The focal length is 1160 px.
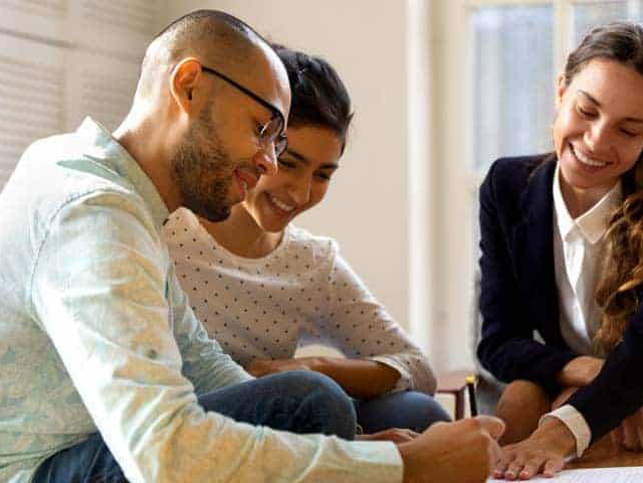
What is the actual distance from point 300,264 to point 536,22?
1.72 m

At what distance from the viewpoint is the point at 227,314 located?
226 cm

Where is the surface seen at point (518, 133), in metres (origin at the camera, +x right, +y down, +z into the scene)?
(0.64, -0.35, 3.75)

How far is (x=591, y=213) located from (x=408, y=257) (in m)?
1.40

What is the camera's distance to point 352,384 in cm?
227

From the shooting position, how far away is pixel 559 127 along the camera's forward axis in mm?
2267

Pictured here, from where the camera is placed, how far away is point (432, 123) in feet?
12.4

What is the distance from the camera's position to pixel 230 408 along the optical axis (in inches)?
57.9

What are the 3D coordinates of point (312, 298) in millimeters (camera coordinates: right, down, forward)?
(-17, 115, 2357)

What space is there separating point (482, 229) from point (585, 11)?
56.4 inches

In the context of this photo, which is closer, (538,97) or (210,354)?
(210,354)

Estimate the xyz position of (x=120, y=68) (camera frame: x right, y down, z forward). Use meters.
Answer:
(-0.65, -0.55, 3.72)

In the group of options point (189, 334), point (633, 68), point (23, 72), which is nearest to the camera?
point (189, 334)

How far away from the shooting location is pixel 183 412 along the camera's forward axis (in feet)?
4.12

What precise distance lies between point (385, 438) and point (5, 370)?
614mm

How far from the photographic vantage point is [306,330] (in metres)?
2.38

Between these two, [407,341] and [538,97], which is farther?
[538,97]

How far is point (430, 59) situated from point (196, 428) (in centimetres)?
268

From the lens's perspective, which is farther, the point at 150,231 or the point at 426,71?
the point at 426,71

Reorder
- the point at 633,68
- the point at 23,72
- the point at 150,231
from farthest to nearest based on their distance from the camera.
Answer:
the point at 23,72 → the point at 633,68 → the point at 150,231

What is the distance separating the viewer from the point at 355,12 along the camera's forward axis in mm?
3735

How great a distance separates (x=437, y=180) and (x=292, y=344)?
1.54m

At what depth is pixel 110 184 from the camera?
1.36 m
